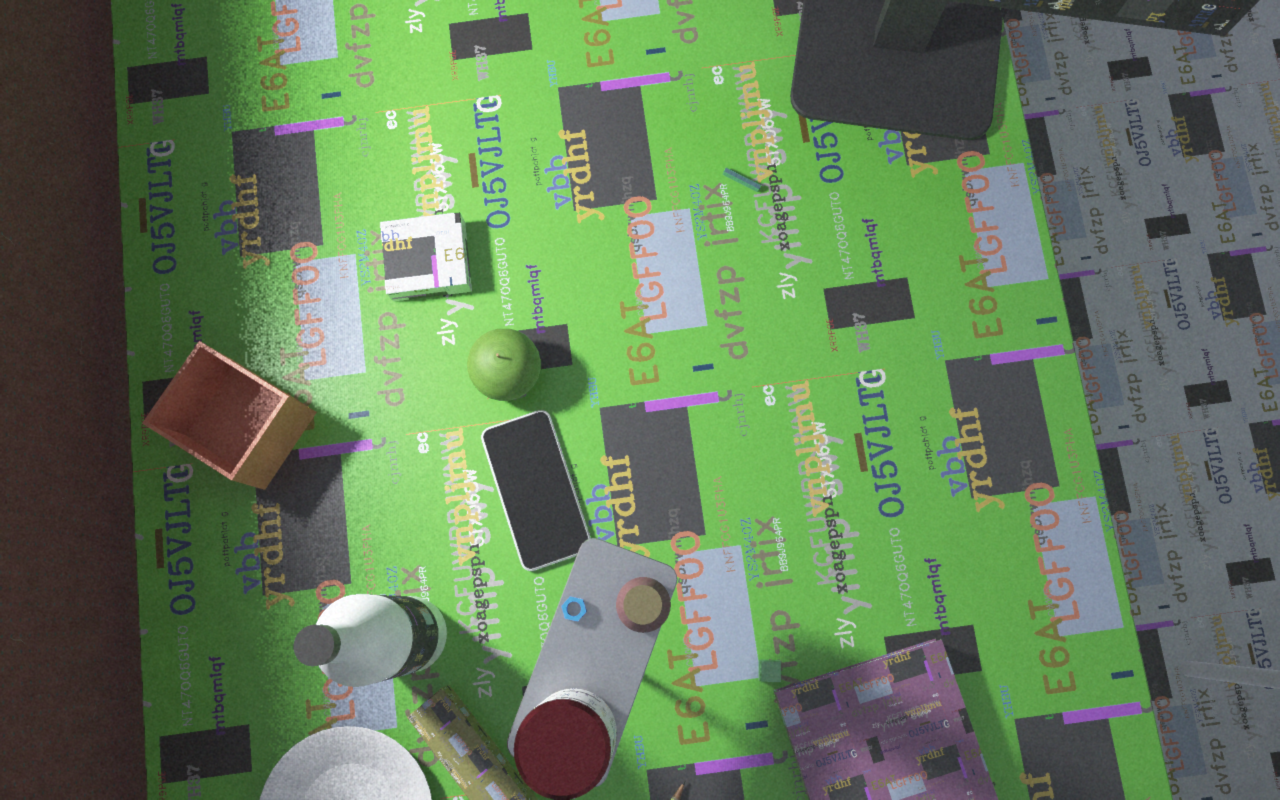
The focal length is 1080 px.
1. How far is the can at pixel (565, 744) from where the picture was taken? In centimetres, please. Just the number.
81.3
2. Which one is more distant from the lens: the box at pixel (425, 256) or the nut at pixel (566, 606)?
box
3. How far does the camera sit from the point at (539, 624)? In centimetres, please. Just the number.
108.6
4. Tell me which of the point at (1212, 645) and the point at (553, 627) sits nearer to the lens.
point at (553, 627)
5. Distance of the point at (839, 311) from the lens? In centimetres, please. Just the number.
113.9
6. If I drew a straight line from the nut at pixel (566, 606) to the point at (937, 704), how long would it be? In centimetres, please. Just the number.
38.5
